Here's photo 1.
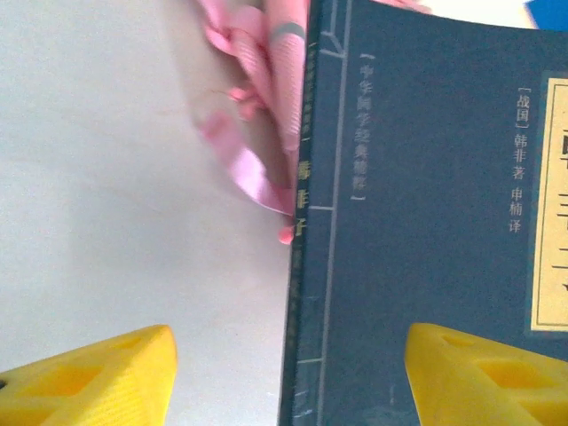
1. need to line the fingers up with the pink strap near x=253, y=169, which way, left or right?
left
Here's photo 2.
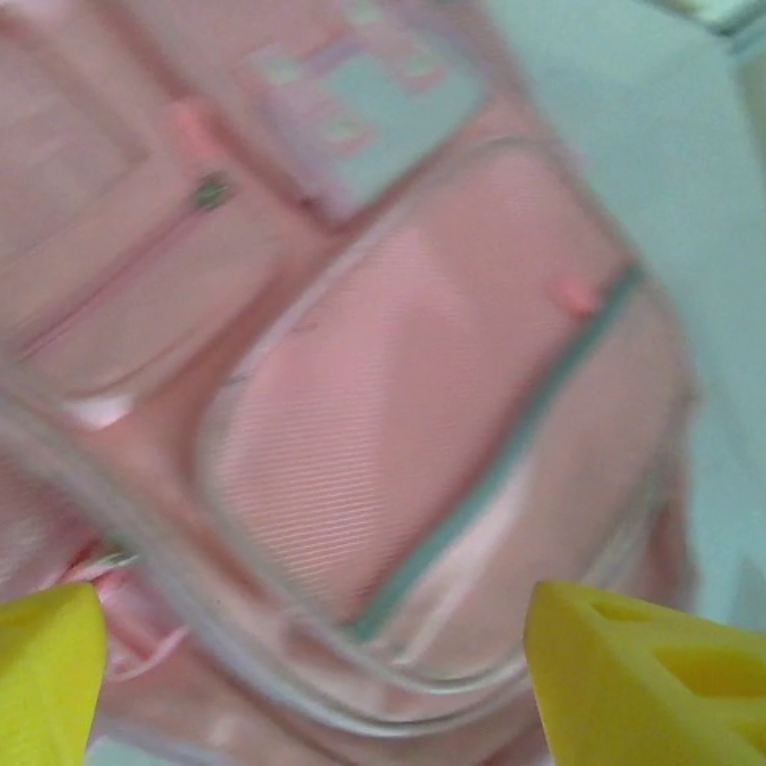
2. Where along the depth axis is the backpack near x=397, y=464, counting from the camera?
~22.6 cm
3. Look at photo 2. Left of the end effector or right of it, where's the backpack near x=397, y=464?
right
